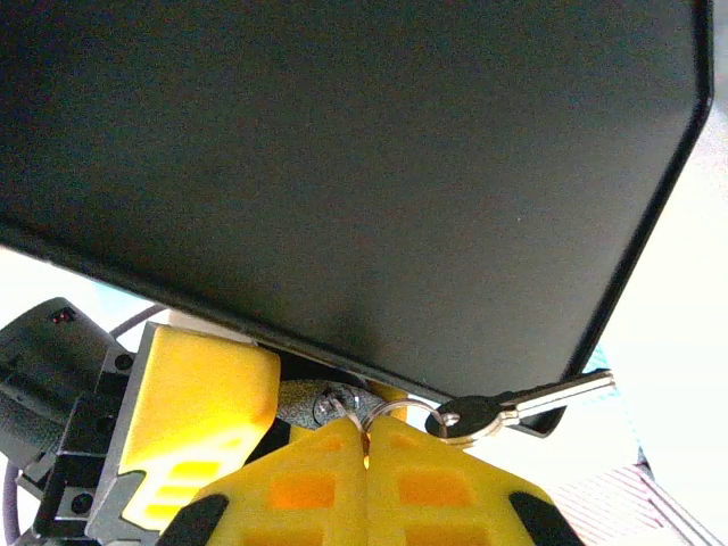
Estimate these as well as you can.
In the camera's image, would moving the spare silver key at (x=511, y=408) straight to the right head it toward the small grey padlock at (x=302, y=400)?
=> No
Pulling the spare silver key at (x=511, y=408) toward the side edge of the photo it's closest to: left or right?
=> Right
